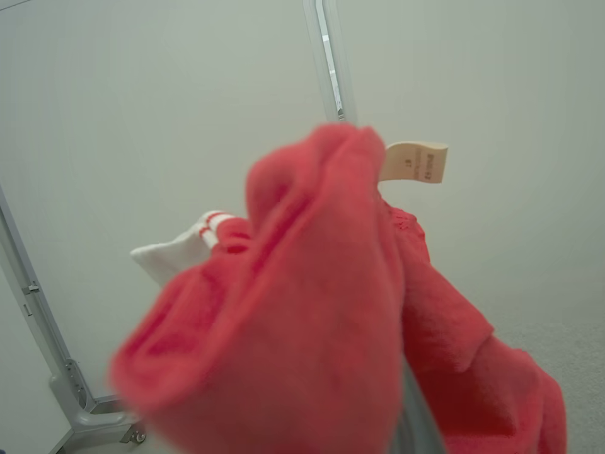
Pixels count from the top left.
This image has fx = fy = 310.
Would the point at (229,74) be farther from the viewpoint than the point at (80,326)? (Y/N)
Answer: N
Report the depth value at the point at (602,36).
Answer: The camera is 0.782m from the point at (602,36).
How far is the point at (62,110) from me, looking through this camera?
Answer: Estimated at 0.857m.
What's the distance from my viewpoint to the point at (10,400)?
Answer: That's 0.746m.
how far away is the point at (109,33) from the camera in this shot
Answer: Close to 0.822m.
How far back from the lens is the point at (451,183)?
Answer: It's 0.872m away.
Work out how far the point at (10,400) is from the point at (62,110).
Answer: approx 0.751m
